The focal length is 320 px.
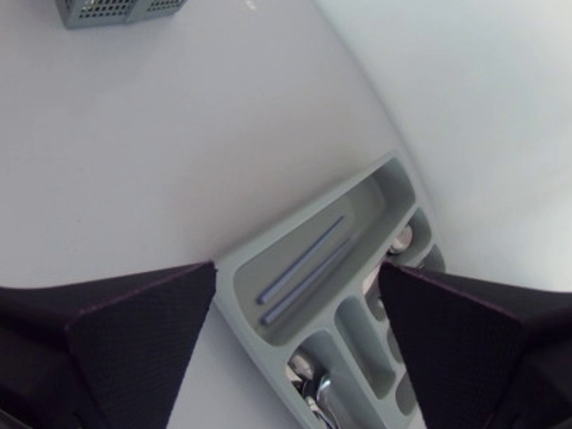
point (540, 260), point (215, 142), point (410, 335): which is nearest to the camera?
point (410, 335)

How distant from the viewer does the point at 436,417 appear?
0.068 meters

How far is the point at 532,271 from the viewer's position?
65.4 centimetres

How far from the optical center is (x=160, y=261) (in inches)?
8.67

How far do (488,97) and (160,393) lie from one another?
712 millimetres

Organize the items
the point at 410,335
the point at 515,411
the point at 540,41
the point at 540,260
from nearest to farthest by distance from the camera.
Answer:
the point at 515,411, the point at 410,335, the point at 540,41, the point at 540,260

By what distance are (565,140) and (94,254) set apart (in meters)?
0.805

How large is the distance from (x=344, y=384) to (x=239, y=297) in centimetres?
13.7

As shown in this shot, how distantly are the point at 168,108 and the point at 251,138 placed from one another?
0.096 metres

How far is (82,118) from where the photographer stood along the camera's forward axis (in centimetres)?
20.0

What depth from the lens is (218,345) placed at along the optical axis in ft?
0.757

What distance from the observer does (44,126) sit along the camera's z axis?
176 millimetres

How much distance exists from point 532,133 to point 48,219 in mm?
785

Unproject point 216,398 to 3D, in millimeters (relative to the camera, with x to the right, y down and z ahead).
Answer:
(-54, 142, 212)

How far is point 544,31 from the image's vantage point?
0.396 meters

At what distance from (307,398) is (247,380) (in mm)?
55

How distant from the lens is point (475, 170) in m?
0.628

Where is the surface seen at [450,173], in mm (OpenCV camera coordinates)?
(380, -90, 662)

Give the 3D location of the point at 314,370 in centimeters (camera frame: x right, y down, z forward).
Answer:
(2.5, 14.5, 26.8)

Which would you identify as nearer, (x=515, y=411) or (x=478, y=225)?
(x=515, y=411)

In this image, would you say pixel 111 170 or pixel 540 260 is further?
pixel 540 260

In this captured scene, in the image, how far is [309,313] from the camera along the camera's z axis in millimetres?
266

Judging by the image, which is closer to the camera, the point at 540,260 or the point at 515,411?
the point at 515,411
